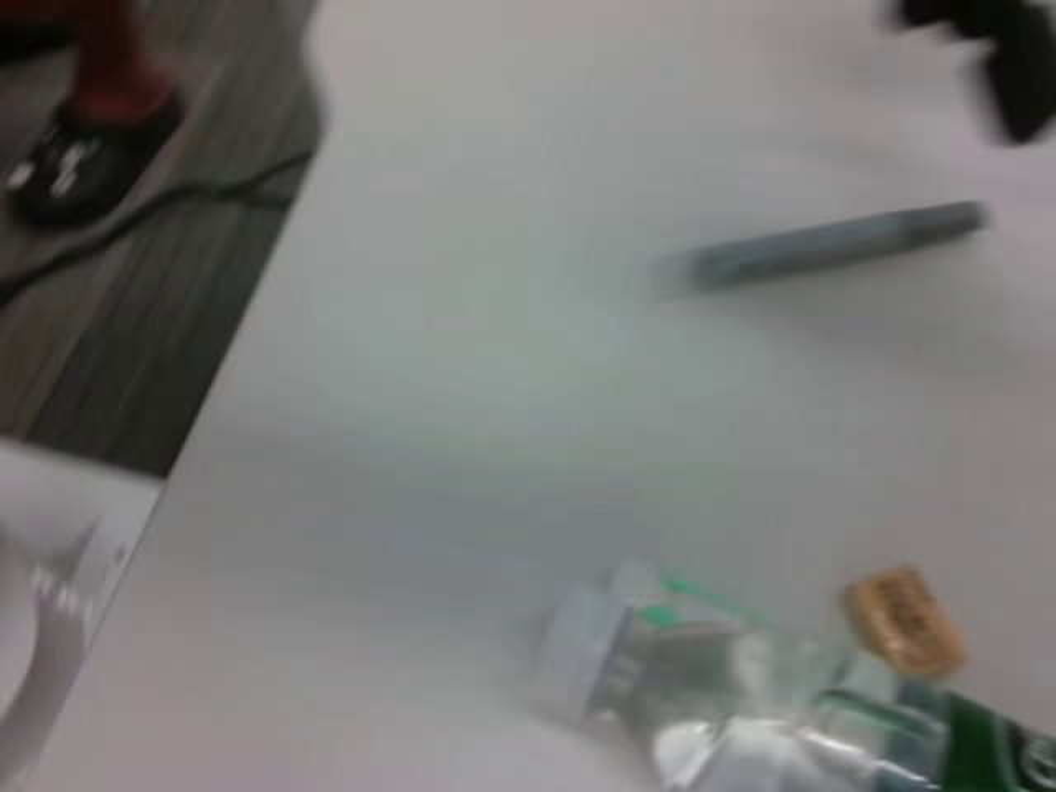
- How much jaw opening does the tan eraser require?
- 2.3 cm
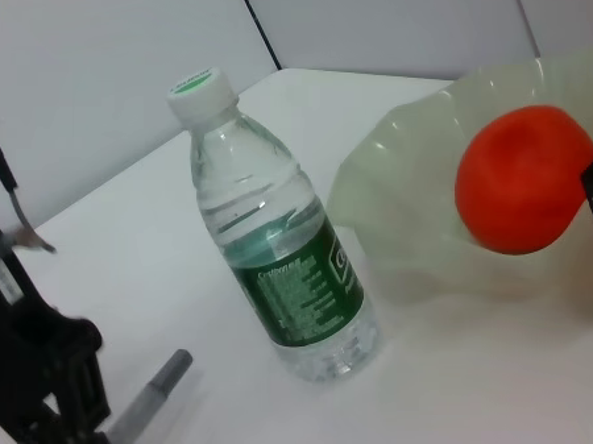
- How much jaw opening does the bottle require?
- 5.7 cm
